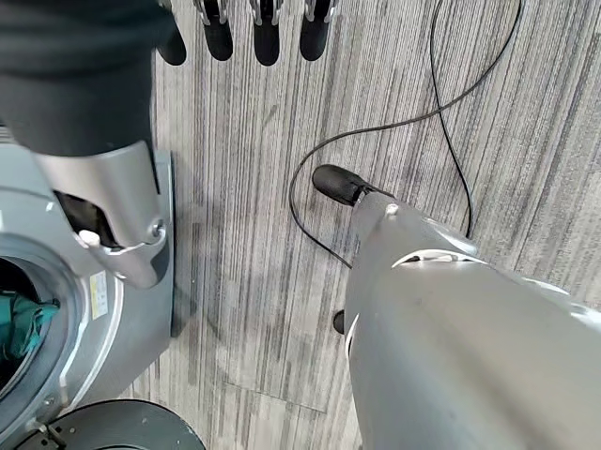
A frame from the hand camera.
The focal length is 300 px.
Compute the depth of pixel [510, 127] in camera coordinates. 55 centimeters.
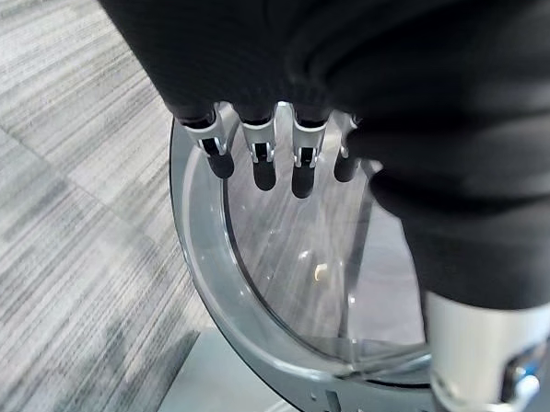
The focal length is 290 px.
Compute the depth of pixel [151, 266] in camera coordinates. 52 centimeters.
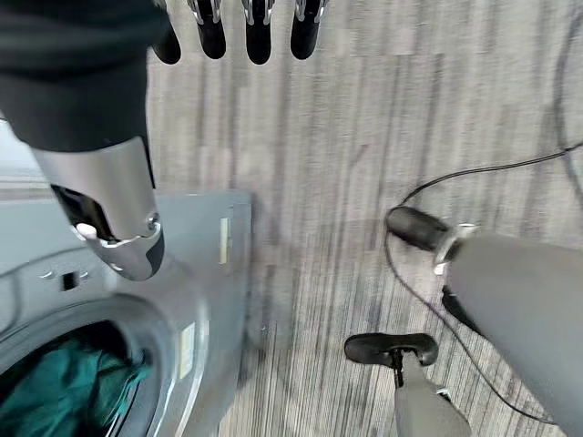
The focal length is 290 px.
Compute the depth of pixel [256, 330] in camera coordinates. 71 centimeters.
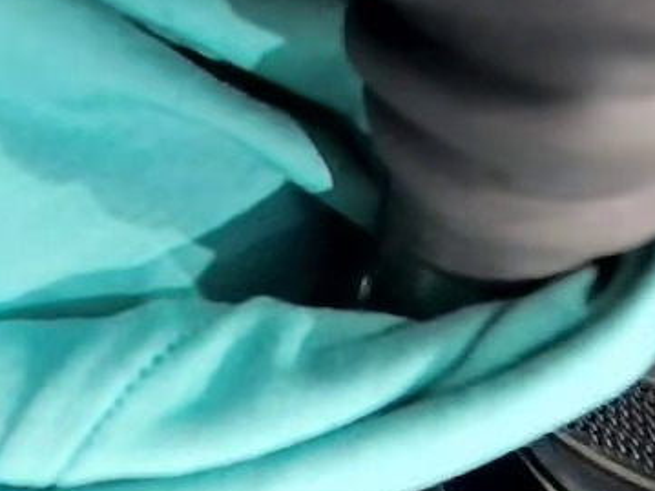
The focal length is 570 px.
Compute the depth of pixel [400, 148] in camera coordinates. 7 centimeters.
